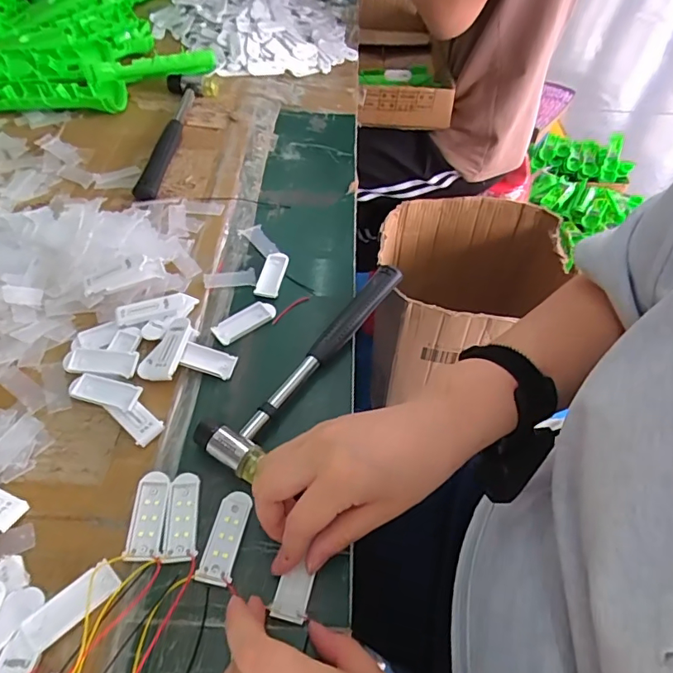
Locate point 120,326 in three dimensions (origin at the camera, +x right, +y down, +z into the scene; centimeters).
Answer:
(-18.0, -0.9, 40.7)

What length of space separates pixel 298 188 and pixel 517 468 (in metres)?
0.379

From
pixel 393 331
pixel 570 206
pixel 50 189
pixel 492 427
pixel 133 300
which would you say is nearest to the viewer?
pixel 492 427

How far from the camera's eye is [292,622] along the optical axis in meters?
0.287

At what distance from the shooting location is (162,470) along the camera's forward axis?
1.133ft

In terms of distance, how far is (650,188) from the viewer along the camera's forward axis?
2319mm

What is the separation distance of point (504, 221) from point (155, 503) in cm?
88.7

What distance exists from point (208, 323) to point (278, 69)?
478 mm

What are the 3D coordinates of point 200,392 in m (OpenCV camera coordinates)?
(-0.108, 0.044, 0.390)

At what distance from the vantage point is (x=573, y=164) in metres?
1.660

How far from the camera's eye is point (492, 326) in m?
0.772

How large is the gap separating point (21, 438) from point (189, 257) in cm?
20.8

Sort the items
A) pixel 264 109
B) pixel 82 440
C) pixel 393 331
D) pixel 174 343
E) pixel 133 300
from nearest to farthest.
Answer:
pixel 82 440, pixel 174 343, pixel 133 300, pixel 264 109, pixel 393 331

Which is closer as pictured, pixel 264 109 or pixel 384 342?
pixel 264 109

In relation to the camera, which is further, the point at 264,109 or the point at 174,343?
the point at 264,109

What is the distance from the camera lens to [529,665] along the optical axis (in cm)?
29.6

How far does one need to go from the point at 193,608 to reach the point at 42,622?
0.083 meters

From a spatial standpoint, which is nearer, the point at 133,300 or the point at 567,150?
the point at 133,300

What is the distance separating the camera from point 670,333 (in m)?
0.233

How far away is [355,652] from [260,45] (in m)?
0.760

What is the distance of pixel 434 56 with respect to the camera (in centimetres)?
101.4

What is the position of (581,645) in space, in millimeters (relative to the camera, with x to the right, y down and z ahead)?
(128, 161, 255)

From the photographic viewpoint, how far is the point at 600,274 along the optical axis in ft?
1.147
